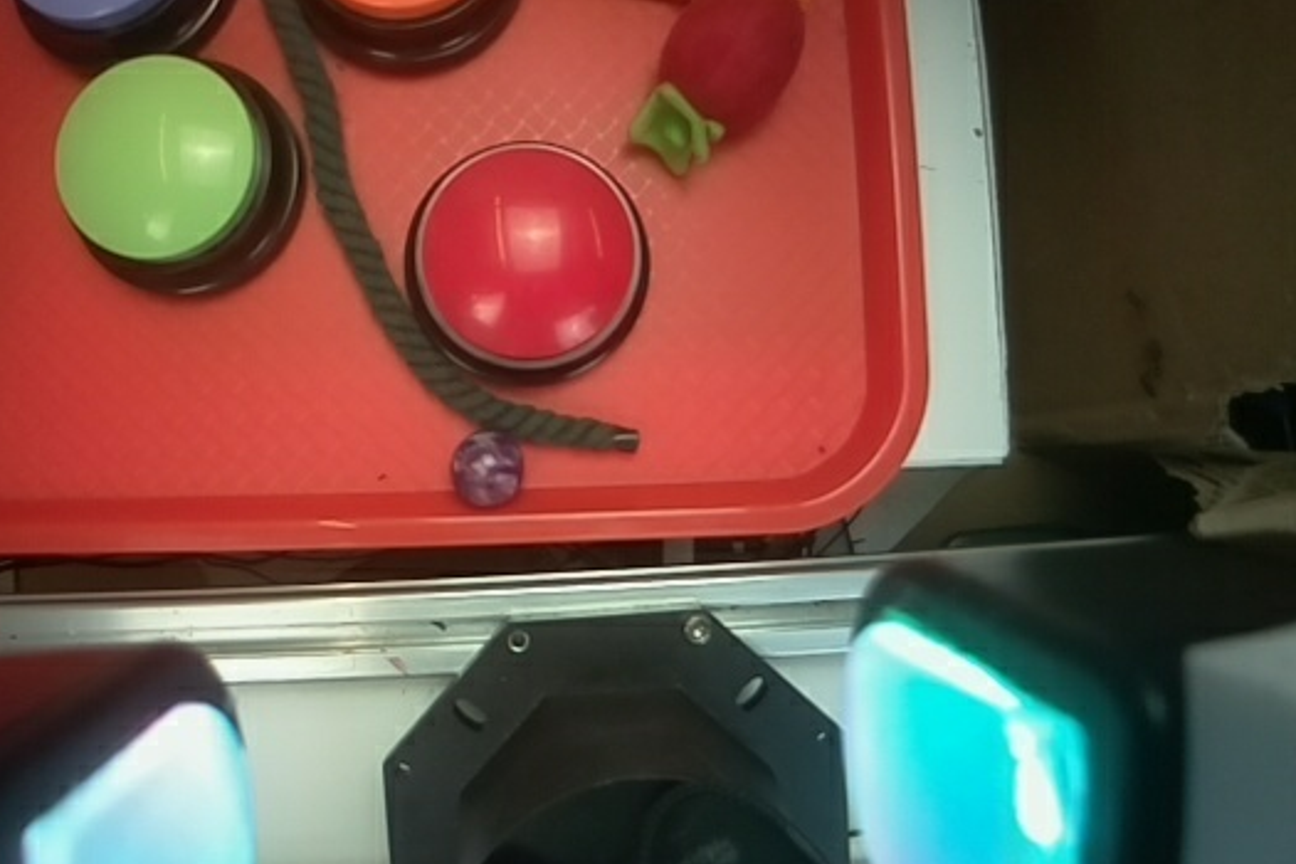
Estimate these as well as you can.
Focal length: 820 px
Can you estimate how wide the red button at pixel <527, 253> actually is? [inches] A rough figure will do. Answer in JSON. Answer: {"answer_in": 3}
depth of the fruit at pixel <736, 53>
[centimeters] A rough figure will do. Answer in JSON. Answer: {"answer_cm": 27}
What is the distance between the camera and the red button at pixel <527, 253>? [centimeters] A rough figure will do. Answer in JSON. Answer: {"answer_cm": 27}
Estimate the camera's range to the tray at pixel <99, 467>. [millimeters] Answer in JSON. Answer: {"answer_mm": 291}
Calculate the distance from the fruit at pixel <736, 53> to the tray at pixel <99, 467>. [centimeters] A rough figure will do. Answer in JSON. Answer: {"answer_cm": 27}
